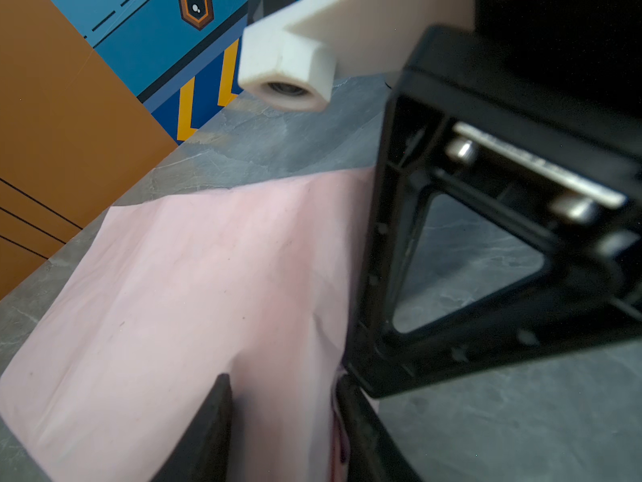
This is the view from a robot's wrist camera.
### Now find how far the spot at pixel (34, 357) is from the spot at pixel (451, 352). (Unit: cm)
around 21.7 cm

### Determine whether the spot at pixel (451, 352) or the spot at pixel (443, 400) is closer to the camera.
the spot at pixel (451, 352)

### distance from camera to the spot at pixel (34, 357)? (Unit: cm)
around 14.1 cm

### How far away from the viewer does the spot at pixel (275, 38) sit? (Unit: cm)
around 8.5 cm

